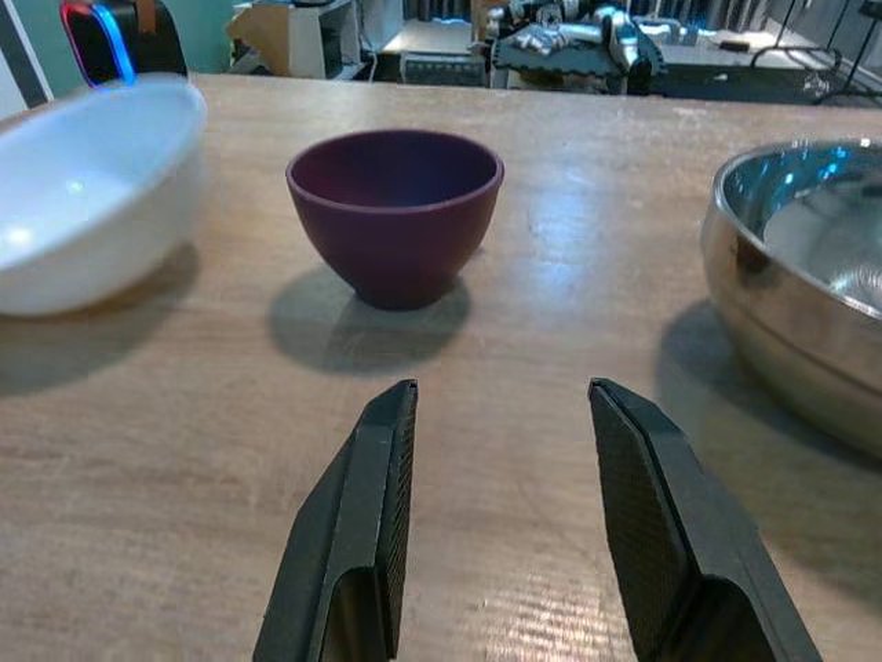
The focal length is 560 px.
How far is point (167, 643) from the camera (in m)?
0.159
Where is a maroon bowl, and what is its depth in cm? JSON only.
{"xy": [383, 221], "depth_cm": 22.4}
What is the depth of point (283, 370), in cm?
24.8
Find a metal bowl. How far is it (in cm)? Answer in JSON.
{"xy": [791, 231], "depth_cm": 26.5}
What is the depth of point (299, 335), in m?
0.267
